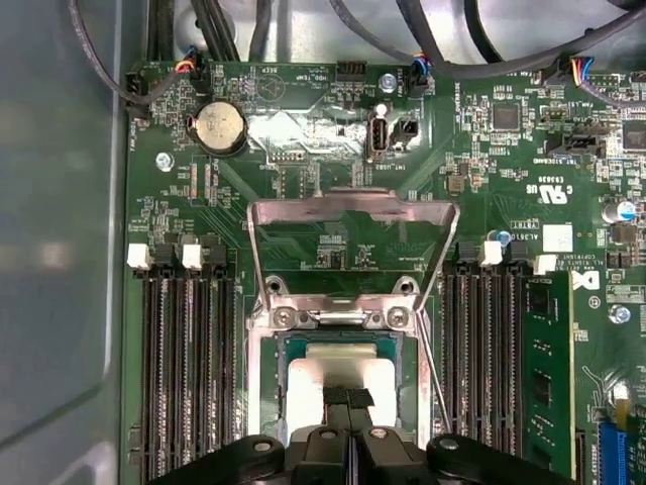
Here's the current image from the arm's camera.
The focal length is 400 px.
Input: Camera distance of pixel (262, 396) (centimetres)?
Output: ~16.4 centimetres
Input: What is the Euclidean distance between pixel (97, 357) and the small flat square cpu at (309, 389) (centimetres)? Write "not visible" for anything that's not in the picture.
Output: ~8.2 centimetres
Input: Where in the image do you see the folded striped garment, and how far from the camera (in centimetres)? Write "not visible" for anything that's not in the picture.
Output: not visible
